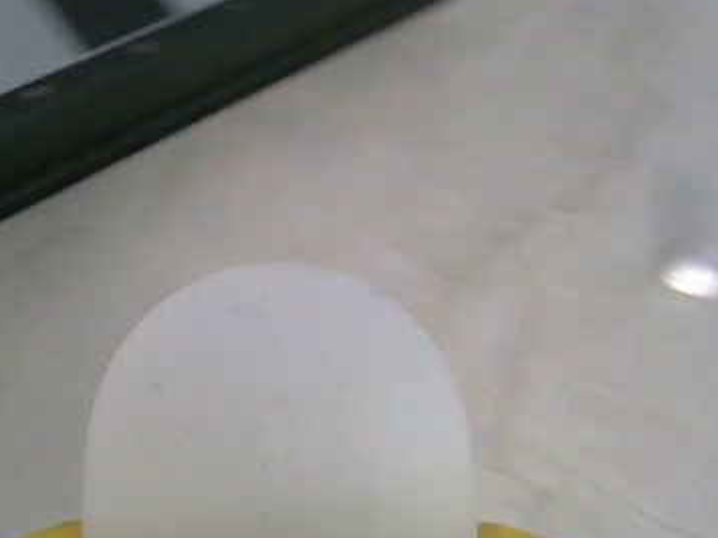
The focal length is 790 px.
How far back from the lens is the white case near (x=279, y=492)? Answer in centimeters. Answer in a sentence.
The camera is separated from the white case near (x=279, y=492) by 7.5 cm.
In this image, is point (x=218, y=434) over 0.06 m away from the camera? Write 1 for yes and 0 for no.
1
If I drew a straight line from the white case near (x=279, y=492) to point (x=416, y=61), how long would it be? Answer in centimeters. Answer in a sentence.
Measured point to point, the white case near (x=279, y=492) and point (x=416, y=61) are 29.4 cm apart.
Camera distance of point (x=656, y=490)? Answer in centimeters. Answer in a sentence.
From where the picture was taken, point (x=656, y=490) is about 28.4 cm away.
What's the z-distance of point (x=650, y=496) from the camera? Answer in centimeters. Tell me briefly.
Point (x=650, y=496) sits 28.2 cm from the camera.
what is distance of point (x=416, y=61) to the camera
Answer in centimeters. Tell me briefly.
Point (x=416, y=61) lies at roughly 34.5 cm from the camera.
